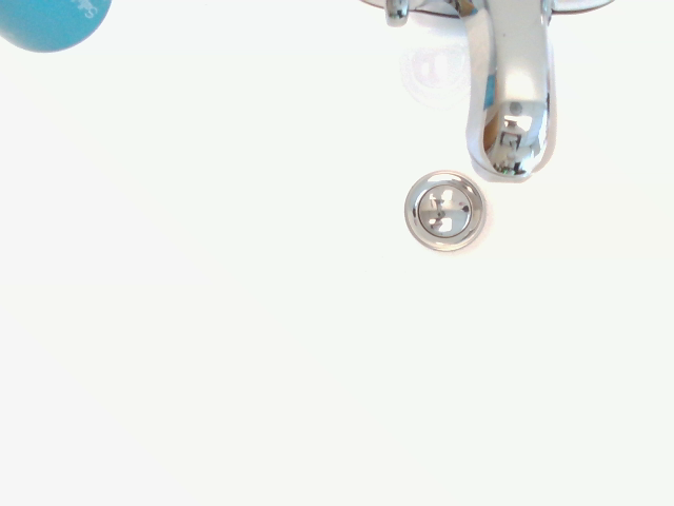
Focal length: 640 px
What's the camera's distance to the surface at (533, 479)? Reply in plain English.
The scene depth at the surface at (533, 479) is 431 mm.
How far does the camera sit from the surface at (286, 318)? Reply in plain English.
The surface at (286, 318) sits 451 mm from the camera.
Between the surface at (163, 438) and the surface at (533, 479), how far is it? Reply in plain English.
The 3D distance between the surface at (533, 479) and the surface at (163, 438) comes to 254 mm.
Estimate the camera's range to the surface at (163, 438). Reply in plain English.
By my estimate, the surface at (163, 438) is 451 mm from the camera.
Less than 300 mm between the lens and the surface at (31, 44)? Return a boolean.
false
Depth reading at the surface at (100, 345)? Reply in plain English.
Along the camera's viewing axis, the surface at (100, 345) is 460 mm out.
